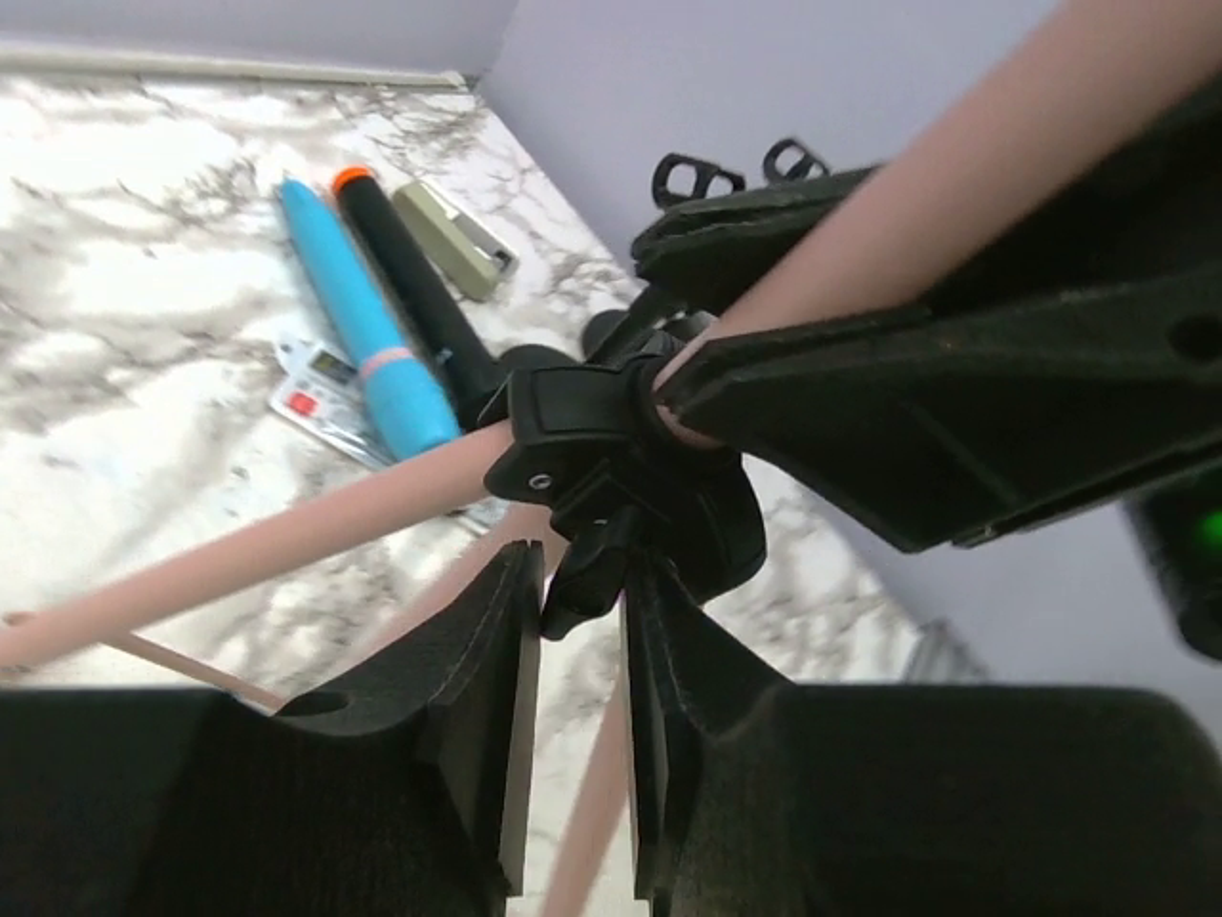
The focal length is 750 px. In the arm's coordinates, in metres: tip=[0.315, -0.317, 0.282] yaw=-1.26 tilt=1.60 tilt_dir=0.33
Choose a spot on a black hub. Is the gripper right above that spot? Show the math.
Black hub: at (611, 449)
Going straight down, the gripper lands at: (583, 562)
Offset right in the picture ~ -0.013 m (as if seen from straight overhead; perspective puts the point's pixel right of the landing spot)
Offset up in the picture ~ 0.002 m
Picture right, in the arm's axes = (cos(yaw), sin(yaw)) = (cos(-1.26), sin(-1.26)) = (0.306, -0.952)
Picture up, in the arm's axes = (-sin(yaw), cos(yaw)) = (0.952, 0.306)
Move = offset right * picture right + offset up * picture up = -0.013 * (0.306, -0.952) + 0.002 * (0.952, 0.306) = (-0.002, 0.013) m
New position = tip + move = (0.315, -0.317) + (-0.002, 0.013) = (0.313, -0.304) m
Length of the move = sqrt((-0.002)**2 + 0.013**2) = 0.013 m
Lined up (within 0.02 m)? 0.013 < 0.02, so yes
